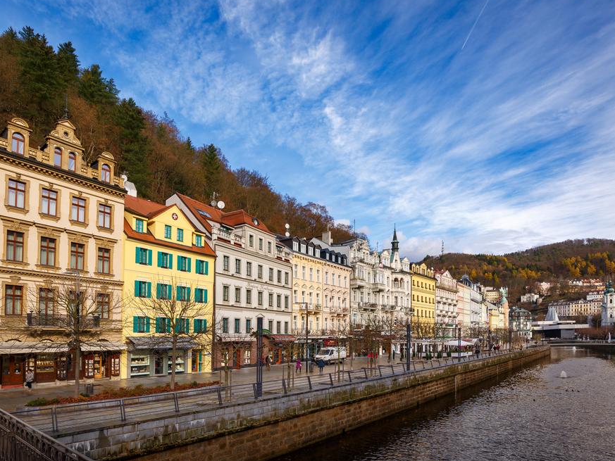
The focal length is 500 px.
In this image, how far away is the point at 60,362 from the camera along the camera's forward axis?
109 ft

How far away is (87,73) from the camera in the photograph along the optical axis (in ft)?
240

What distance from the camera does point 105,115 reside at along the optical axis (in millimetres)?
64212

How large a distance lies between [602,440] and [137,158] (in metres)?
51.4

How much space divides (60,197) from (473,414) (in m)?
34.9

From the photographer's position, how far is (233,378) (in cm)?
3855

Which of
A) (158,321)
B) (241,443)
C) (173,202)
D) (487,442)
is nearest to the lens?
(241,443)

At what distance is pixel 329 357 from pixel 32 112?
41346 mm

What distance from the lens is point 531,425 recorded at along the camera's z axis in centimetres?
3528

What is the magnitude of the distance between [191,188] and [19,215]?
1647 inches

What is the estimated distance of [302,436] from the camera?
90.2 feet

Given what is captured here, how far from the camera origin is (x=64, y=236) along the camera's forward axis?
34.5 metres

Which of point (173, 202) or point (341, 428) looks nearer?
point (341, 428)

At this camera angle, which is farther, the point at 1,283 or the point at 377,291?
the point at 377,291

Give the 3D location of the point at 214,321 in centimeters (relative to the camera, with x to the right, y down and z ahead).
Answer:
(-764, 752, 4111)

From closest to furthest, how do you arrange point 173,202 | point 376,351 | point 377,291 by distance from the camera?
1. point 173,202
2. point 376,351
3. point 377,291

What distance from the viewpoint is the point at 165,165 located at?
231ft

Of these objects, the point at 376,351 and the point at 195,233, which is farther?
the point at 376,351

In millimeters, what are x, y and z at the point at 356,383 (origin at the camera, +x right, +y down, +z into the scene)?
(3217, 10152, 33501)

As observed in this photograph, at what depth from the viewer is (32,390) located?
29913 millimetres

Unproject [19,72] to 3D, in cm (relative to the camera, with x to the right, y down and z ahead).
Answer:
(-3188, -1753, 5490)

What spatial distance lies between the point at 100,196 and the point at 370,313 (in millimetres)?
49255

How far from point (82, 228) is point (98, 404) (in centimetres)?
1794
